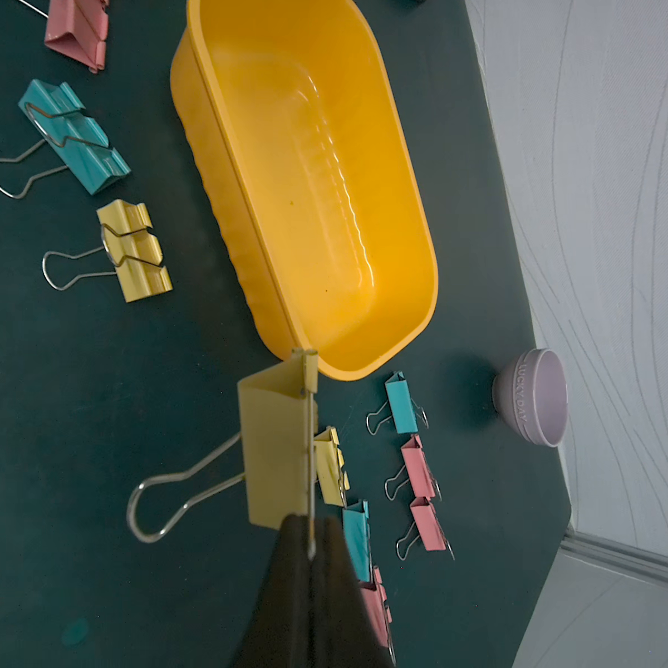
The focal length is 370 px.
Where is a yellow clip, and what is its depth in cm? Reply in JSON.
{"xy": [129, 242], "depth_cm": 21.3}
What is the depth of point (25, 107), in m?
0.196
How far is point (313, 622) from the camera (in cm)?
6.6
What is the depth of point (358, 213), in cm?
35.4
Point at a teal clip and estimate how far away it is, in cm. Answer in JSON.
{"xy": [355, 513], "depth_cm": 31.7}
